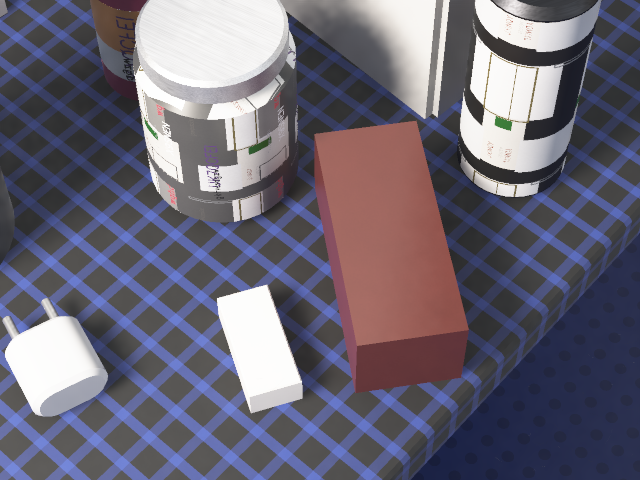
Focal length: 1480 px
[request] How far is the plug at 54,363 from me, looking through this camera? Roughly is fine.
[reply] Approximately 64 centimetres.
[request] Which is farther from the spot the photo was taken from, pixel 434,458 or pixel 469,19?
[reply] Probably pixel 434,458.
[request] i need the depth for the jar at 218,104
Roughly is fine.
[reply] Its depth is about 64 centimetres.
